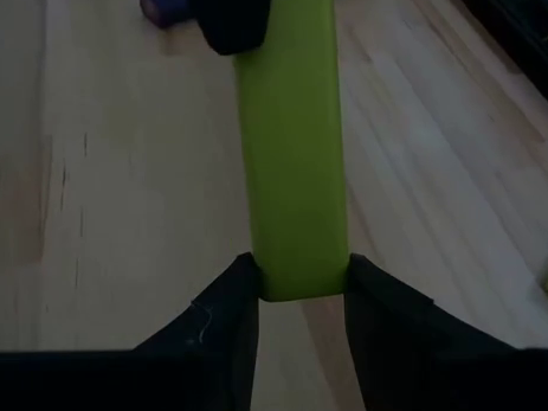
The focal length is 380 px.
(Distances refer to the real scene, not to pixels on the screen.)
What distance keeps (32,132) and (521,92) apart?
36.7 cm

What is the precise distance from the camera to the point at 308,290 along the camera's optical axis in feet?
0.318

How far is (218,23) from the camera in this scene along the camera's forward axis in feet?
0.254

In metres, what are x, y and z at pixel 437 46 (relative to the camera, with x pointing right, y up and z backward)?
(0.143, 0.139, -0.339)

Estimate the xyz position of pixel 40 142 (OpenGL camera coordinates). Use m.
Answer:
(-0.121, 0.033, -0.194)

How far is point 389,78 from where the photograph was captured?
0.296 metres

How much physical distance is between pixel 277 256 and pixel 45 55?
21.9 cm

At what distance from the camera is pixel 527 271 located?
224 millimetres

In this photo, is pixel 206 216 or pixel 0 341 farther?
pixel 206 216

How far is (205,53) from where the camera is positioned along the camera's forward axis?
261mm

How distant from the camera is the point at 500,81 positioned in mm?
332

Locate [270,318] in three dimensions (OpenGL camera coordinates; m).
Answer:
(-0.002, -0.051, -0.173)

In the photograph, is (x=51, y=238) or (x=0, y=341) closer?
(x=0, y=341)

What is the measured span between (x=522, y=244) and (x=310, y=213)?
202mm

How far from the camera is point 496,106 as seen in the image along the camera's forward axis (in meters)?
0.310

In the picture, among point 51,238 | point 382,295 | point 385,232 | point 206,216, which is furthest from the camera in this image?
point 385,232

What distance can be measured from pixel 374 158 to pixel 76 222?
0.175 metres

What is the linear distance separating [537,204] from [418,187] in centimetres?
8.9

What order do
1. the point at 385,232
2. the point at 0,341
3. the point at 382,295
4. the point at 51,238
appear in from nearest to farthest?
1. the point at 382,295
2. the point at 0,341
3. the point at 51,238
4. the point at 385,232

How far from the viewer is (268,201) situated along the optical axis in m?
0.093

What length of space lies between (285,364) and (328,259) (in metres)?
0.088

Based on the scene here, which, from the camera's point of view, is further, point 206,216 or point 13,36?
point 13,36

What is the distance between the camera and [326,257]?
9.6 centimetres
